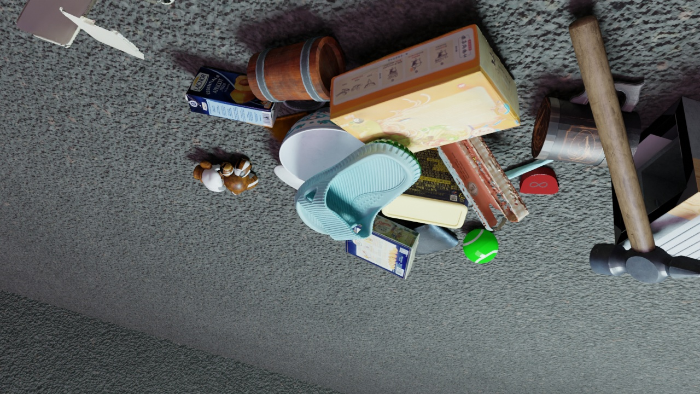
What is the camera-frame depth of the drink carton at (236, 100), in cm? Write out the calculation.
Edge pixels: (188, 89), (276, 107)
Actual size across the view ≈ 13.4 cm
Size in pixels = √((276 - 188)² + (107 - 89)²) = 90 px
Focal length ≈ 500 px
Depth = focal length · actual size / size in pixels = 500 · 13.4 / 90 = 74.4 cm
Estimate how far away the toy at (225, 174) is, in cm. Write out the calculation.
Edge pixels: (193, 177), (255, 173)
Actual size across the view ≈ 12.0 cm
Size in pixels = √((255 - 193)² + (177 - 173)²) = 62 px
Depth = focal length · actual size / size in pixels = 500 · 12.0 / 62 = 96.8 cm
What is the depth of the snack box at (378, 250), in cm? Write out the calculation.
Edge pixels: (345, 241), (409, 272)
Actual size across the view ≈ 14.3 cm
Size in pixels = √((409 - 345)² + (272 - 241)²) = 71 px
Depth = focal length · actual size / size in pixels = 500 · 14.3 / 71 = 100.7 cm
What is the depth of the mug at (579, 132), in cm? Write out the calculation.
Edge pixels: (533, 126), (641, 125)
Actual size across the view ≈ 13.6 cm
Size in pixels = √((641 - 533)² + (126 - 125)²) = 108 px
Depth = focal length · actual size / size in pixels = 500 · 13.6 / 108 = 63.0 cm
